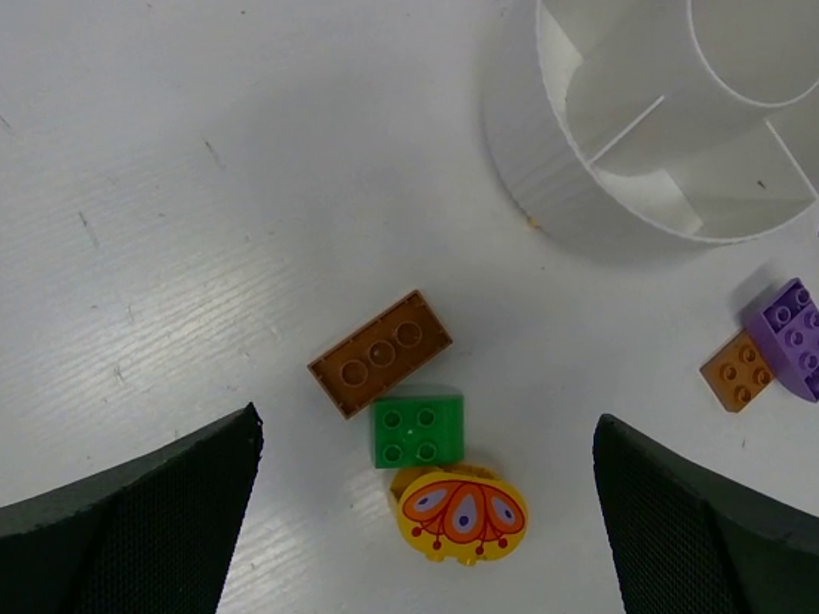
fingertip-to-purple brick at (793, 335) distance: 9.8 inches.
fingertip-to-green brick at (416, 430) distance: 5.0 inches.
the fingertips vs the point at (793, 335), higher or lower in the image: Lower.
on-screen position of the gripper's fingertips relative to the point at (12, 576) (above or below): Above.
